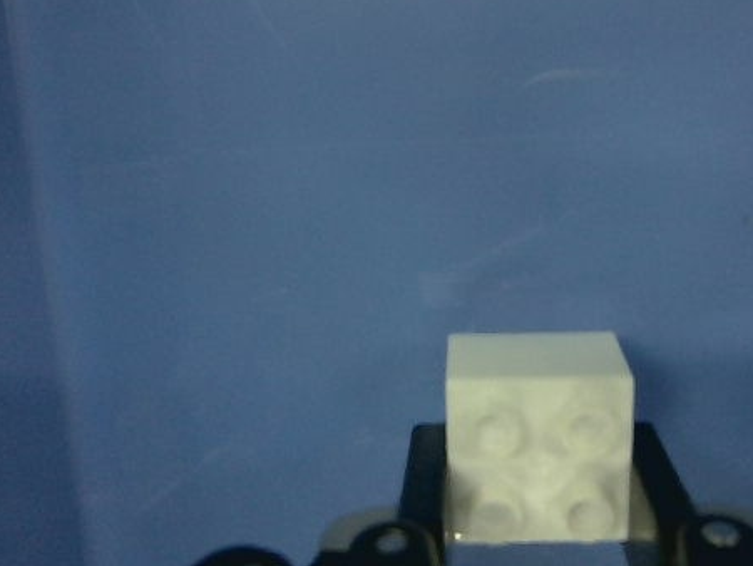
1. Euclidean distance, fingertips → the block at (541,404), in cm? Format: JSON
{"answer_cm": 3.7}
